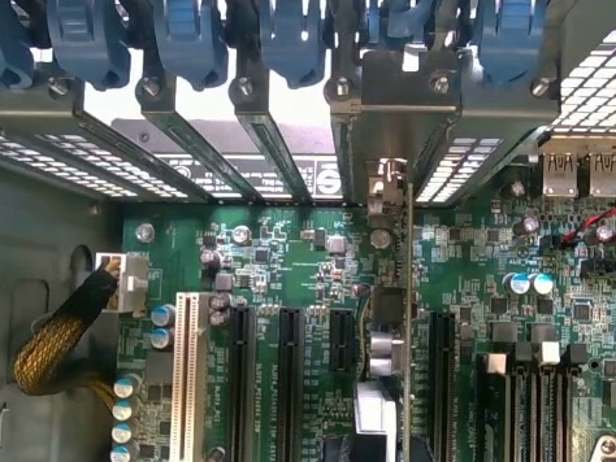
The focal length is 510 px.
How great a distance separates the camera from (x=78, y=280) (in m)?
0.21

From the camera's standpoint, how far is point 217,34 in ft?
0.34

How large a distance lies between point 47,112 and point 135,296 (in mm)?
109

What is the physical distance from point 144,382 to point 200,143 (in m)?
0.12

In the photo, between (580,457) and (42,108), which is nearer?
(42,108)

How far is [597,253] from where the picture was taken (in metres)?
0.20

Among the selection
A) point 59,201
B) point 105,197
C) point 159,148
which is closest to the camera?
point 159,148

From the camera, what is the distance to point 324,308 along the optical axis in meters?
0.21

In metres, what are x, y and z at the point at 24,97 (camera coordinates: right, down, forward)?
(-0.062, -0.029, 0.115)

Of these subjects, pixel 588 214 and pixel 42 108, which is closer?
pixel 42 108

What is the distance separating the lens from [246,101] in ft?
0.37

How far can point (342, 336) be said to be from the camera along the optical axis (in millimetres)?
206

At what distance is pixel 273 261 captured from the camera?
21.9 cm

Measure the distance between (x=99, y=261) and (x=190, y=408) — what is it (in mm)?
68

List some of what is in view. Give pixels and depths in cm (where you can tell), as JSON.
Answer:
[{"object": "blue latches", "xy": [192, 36], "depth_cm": 9.9}, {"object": "green motherboard", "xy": [283, 244], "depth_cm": 22.0}, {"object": "yellow-sleeved cable", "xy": [56, 348]}, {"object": "gpu", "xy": [406, 332]}]

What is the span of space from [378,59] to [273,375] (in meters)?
0.15

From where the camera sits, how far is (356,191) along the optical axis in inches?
7.47

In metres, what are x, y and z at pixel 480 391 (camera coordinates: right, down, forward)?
(0.071, 0.066, 0.202)
